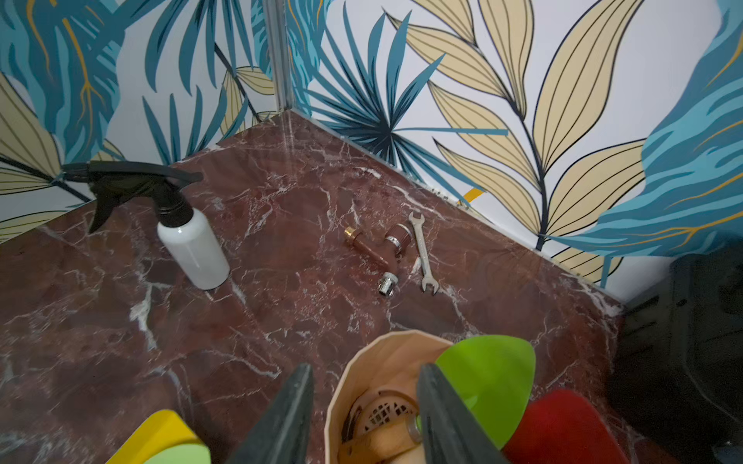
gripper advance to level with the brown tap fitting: 28cm.
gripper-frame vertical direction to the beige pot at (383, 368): Down.
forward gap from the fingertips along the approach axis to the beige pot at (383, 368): 12cm.
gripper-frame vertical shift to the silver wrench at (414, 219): 11cm down.
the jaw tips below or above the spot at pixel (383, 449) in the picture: Above.
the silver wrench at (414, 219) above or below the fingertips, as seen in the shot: Above.
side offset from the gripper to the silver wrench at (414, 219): 8cm right.
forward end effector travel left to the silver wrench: 36cm.
